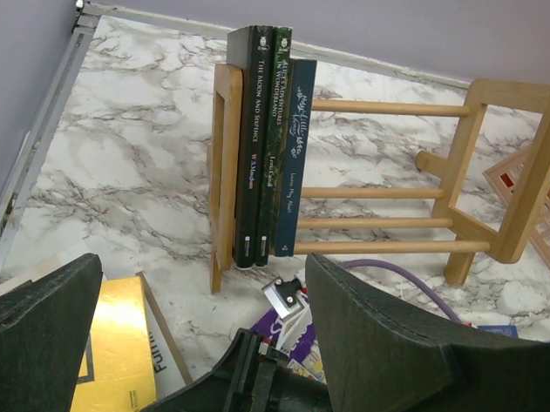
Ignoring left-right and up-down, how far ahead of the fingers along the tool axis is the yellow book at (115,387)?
2.1 cm.

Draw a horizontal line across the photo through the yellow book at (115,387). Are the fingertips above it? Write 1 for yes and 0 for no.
1.

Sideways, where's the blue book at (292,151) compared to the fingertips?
Right 7.7 cm.

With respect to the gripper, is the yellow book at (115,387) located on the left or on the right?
Left.

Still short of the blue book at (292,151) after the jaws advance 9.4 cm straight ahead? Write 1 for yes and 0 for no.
1

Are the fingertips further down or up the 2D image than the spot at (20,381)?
Up.

